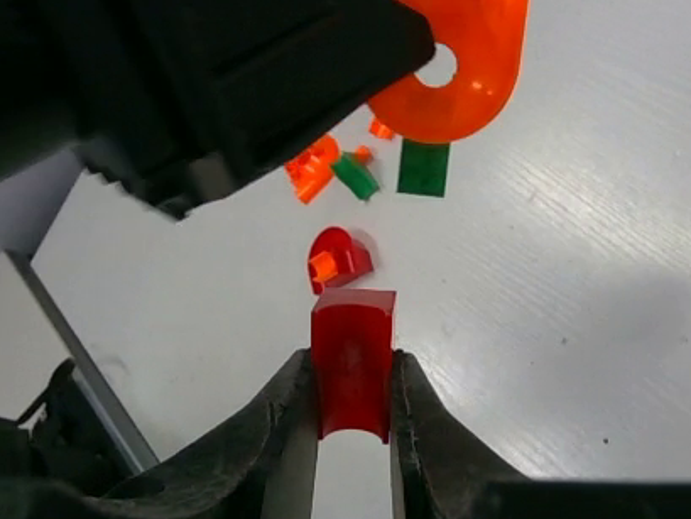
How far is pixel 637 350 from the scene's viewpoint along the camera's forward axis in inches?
13.77

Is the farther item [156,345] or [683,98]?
[156,345]

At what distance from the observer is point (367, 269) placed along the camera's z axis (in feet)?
1.49

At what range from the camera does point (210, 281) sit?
55.0 cm

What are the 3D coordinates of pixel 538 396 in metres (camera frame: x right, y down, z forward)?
(0.111, 0.079, 0.376)

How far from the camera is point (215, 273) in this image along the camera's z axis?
0.55 m

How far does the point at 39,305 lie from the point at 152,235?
0.533 ft

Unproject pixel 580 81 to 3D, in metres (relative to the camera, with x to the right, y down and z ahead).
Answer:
(0.143, -0.108, 0.401)

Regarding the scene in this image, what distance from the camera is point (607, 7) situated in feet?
1.31

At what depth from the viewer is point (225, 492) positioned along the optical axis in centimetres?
7.1

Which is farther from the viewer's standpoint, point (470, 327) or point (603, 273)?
point (470, 327)

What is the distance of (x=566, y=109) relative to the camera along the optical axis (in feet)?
1.32

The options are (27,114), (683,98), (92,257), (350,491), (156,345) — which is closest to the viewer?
(350,491)

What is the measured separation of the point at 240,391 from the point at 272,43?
0.38 m

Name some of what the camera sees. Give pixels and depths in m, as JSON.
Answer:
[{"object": "red brick", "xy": [352, 330], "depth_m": 0.136}]

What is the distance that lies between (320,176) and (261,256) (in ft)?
0.26

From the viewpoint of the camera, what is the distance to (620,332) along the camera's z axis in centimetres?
35.7

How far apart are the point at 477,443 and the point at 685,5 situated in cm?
37.7
